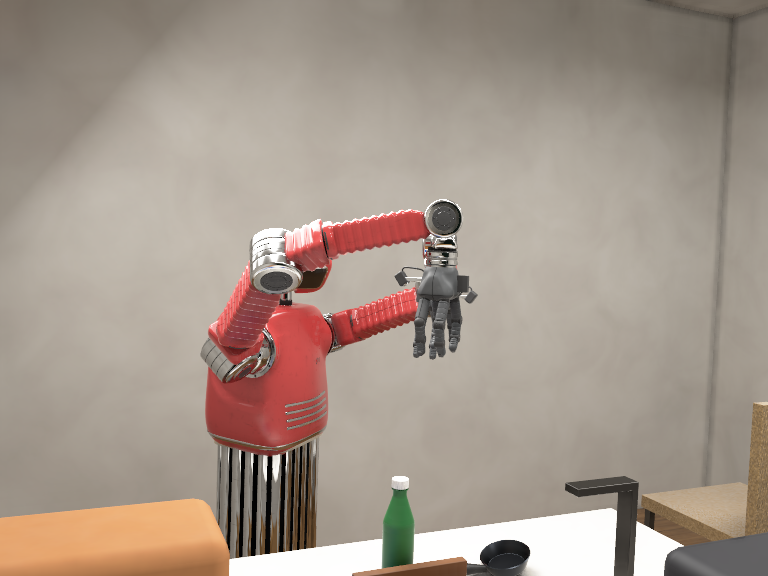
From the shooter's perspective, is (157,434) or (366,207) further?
(366,207)

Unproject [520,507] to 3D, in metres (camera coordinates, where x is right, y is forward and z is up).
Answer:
(0.714, 3.761, -1.149)

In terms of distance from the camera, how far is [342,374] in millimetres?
3334

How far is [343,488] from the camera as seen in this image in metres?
3.373

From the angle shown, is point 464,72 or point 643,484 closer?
point 464,72

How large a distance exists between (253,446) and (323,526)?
1787 mm

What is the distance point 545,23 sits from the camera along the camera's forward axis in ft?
11.901

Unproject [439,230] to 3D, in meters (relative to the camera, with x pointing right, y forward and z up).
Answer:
(0.100, 1.293, 0.104)

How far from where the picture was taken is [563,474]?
385.3cm

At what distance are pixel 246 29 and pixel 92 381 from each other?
1.606 m

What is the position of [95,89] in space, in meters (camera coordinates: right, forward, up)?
(-1.147, 2.856, 0.789)

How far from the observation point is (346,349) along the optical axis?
333.3cm

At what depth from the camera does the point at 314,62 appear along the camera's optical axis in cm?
318.7

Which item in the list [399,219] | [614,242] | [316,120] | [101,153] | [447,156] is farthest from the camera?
[614,242]

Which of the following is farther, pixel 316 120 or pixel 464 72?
pixel 464 72

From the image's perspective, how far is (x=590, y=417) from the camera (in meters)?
3.897

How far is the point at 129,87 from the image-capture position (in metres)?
2.903

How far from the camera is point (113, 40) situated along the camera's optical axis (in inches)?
112.96

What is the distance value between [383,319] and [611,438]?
2.484 m

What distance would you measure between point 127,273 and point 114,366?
386 millimetres

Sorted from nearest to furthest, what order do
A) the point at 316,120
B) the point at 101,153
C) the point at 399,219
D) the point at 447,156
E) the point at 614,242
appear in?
1. the point at 399,219
2. the point at 101,153
3. the point at 316,120
4. the point at 447,156
5. the point at 614,242

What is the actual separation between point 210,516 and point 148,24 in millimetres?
2673

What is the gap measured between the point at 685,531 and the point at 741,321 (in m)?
1.198
